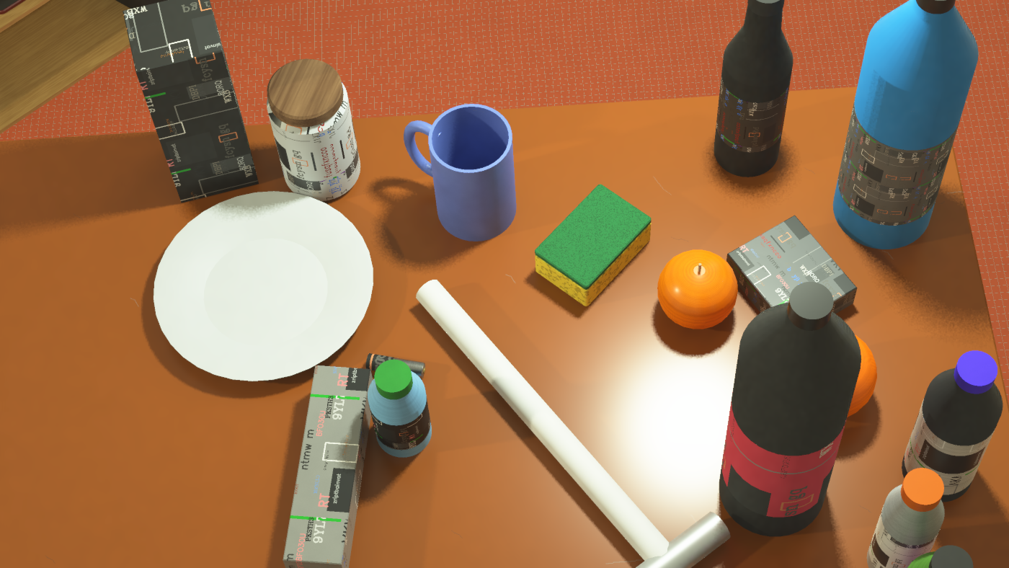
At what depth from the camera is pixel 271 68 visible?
2.944m

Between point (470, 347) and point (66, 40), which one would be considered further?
point (66, 40)

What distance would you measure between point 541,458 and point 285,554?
23.1 centimetres

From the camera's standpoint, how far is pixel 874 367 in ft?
4.972

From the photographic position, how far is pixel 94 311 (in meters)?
1.633

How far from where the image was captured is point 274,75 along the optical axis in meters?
1.595

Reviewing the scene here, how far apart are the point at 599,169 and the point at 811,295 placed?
0.466 m

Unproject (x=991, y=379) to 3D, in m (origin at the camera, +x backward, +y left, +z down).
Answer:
(-1.362, -0.363, 0.071)

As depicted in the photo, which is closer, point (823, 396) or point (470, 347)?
point (823, 396)

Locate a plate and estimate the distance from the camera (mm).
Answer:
(263, 285), 1635 mm

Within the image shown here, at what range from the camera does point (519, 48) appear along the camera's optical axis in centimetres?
294.5

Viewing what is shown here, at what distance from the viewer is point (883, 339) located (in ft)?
5.210

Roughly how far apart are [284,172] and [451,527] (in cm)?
37.6

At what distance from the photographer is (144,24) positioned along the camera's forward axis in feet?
5.058

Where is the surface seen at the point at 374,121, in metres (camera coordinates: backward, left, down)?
(-1.727, 0.123, -0.154)

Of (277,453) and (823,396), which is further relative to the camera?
(277,453)

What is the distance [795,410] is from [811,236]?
1.122 feet

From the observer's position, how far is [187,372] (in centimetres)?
159.8
